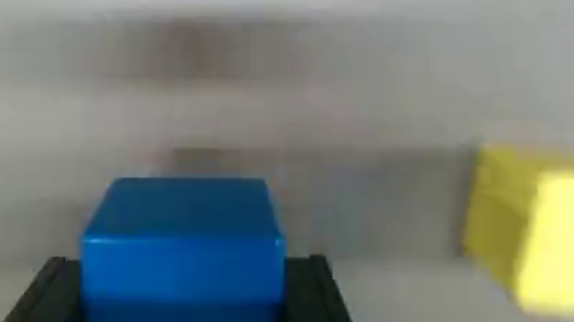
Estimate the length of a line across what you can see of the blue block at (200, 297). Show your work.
Real size ≈ 4.3 cm
Edges: (83, 297), (282, 297)
Size in the image = 282 − 83 = 199 px
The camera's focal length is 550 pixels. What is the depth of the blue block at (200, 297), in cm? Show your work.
Depth = focal length × real size ÷ size in the image = 550 × 4.3 ÷ 199 = 11.9 cm
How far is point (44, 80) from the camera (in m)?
0.231
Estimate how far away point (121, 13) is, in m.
0.227
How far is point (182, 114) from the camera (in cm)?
23.5
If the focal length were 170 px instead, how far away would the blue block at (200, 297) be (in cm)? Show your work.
Depth = focal length × real size ÷ size in the image = 170 × 4.3 ÷ 199 = 3.7 cm
